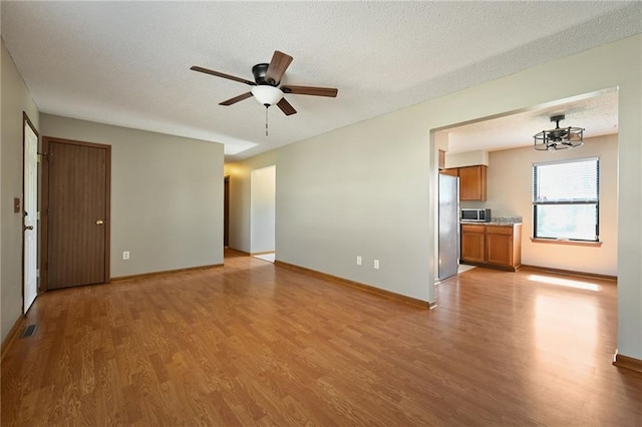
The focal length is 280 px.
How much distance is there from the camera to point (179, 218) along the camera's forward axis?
202 inches

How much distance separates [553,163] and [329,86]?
195 inches

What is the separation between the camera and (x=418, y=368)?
210 centimetres

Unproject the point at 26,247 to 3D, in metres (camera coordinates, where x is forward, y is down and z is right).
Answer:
(3.06, 0.37, -3.23)

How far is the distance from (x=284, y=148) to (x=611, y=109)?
5023 millimetres

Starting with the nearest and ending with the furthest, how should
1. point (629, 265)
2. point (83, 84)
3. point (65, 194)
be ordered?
point (629, 265) < point (83, 84) < point (65, 194)

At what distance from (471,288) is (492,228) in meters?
1.94

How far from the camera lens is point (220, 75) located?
86.2 inches

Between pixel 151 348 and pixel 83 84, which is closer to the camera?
pixel 151 348

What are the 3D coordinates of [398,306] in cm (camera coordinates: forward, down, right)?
(346, 115, 97)

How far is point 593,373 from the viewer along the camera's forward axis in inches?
80.0

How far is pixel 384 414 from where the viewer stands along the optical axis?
162 cm

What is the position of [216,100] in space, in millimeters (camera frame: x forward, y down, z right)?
(3371, -1366, -1269)

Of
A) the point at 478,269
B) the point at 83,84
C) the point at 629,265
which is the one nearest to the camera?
the point at 629,265

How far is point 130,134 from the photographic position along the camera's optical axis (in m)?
4.61

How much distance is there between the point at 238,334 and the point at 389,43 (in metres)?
2.87

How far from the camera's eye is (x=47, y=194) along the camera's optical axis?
3.89 metres

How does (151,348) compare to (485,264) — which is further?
(485,264)

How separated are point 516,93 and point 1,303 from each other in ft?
15.8

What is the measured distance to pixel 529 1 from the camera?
1.77m

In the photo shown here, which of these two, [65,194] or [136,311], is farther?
[65,194]

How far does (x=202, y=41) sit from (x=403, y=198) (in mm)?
2742

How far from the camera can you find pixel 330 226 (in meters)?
4.80
